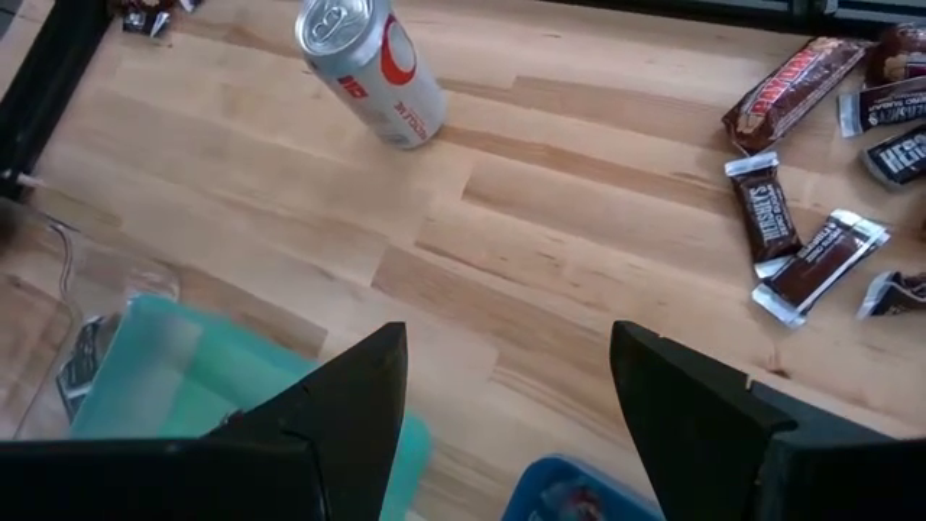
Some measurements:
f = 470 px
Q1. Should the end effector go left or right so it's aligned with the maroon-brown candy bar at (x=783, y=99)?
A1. right

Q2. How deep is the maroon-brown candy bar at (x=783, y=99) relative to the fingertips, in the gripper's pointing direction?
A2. 0.217 meters

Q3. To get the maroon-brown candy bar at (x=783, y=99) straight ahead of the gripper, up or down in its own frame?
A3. up

